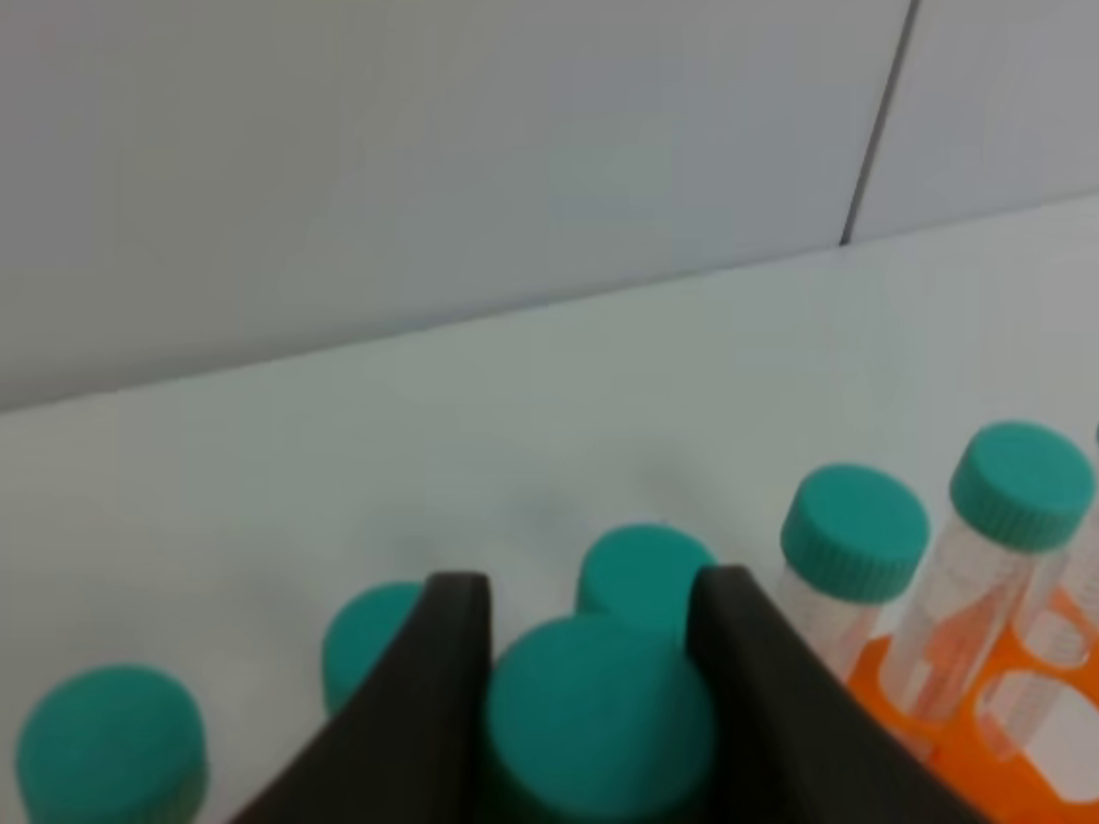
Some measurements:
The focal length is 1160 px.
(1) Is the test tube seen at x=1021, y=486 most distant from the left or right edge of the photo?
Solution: Left.
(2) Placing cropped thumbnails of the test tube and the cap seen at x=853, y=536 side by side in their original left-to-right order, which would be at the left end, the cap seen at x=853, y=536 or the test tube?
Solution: The cap.
